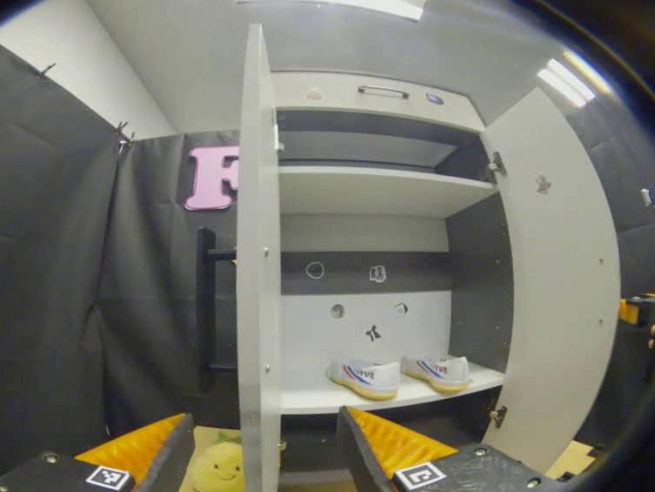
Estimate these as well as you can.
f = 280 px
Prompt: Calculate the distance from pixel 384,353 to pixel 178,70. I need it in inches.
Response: Just about 139.5 in.

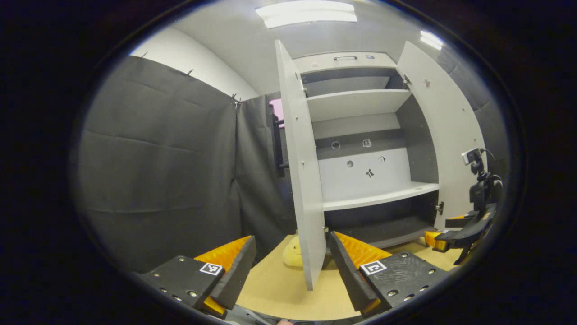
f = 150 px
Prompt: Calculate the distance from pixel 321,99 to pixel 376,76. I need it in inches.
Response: Just about 14.4 in.

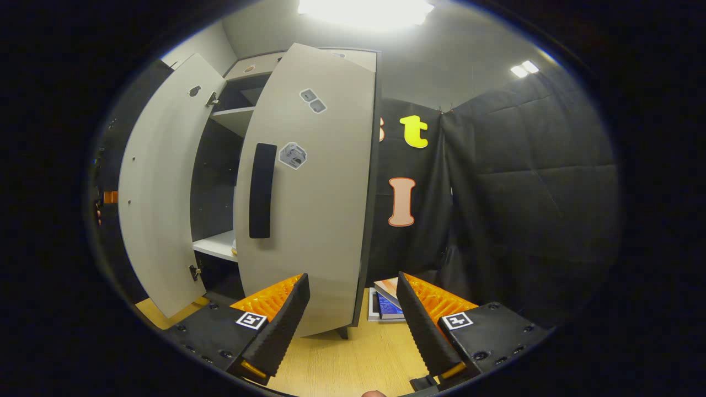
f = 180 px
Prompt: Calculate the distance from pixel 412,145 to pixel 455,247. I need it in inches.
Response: Just about 30.5 in.

